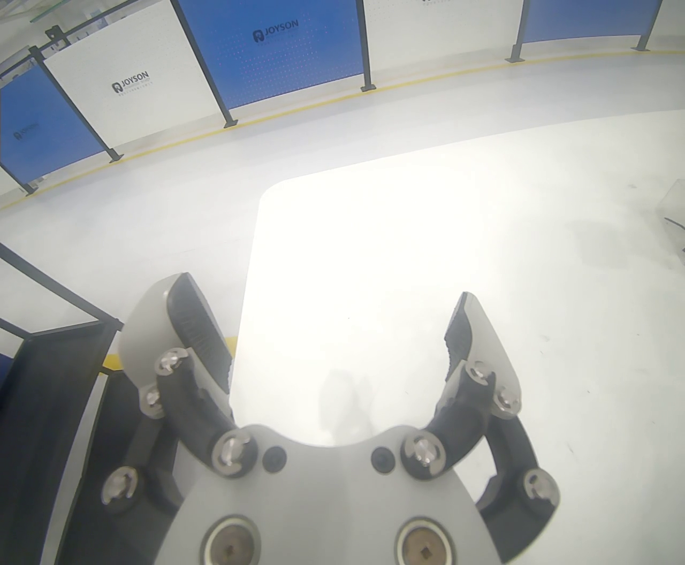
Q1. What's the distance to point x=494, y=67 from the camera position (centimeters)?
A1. 225.5

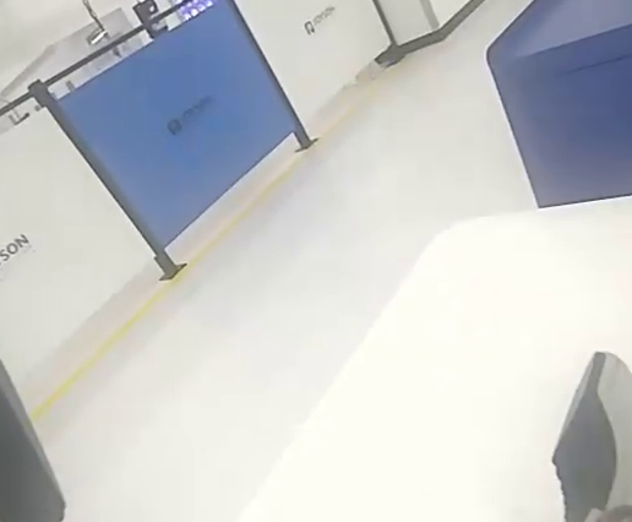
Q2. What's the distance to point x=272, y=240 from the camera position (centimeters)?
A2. 297.9

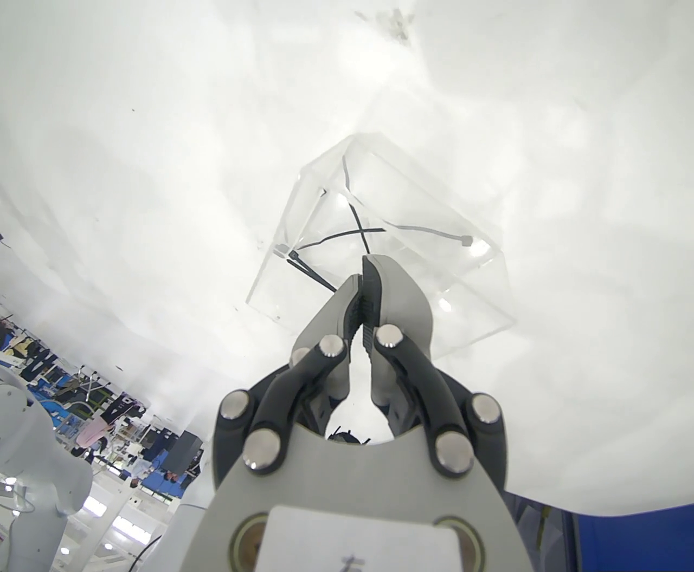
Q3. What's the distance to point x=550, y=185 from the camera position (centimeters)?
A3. 10.1

